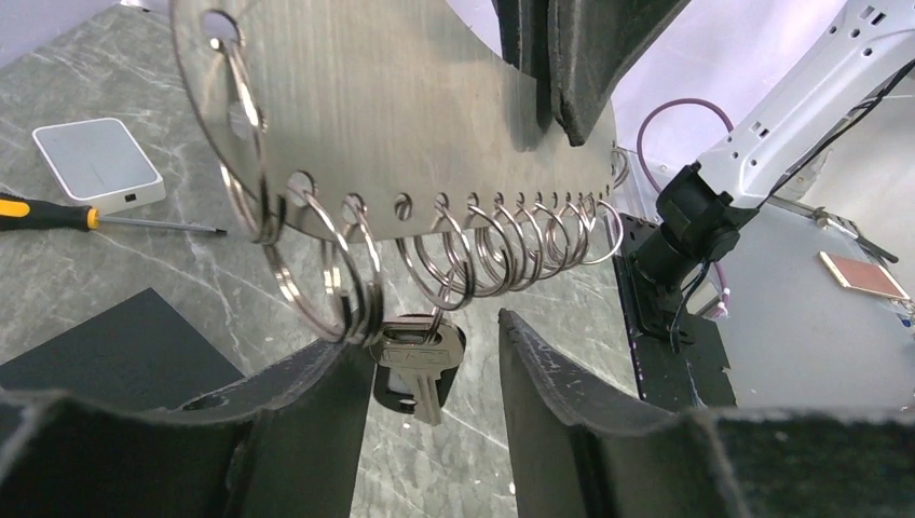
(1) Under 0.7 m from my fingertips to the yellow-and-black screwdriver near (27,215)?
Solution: yes
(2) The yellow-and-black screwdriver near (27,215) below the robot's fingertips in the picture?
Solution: no
